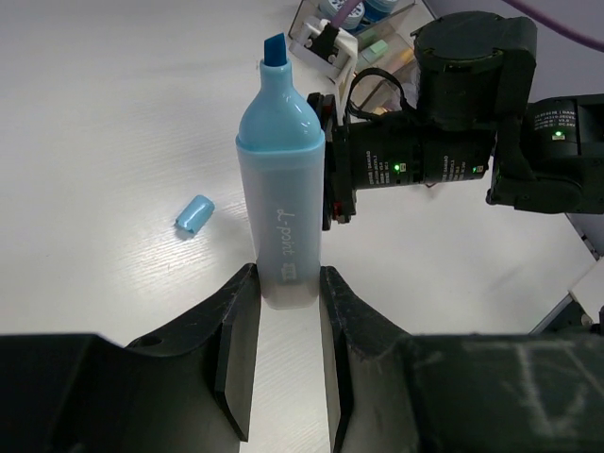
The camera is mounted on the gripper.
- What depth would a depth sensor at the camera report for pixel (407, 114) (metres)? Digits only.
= 0.28
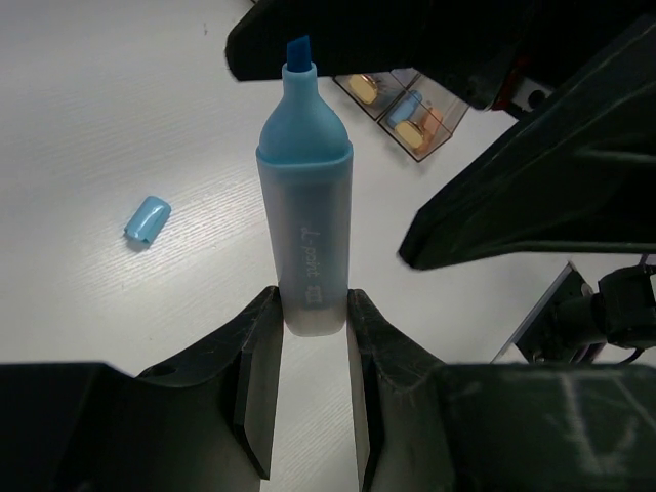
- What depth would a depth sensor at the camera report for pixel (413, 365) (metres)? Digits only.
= 0.08
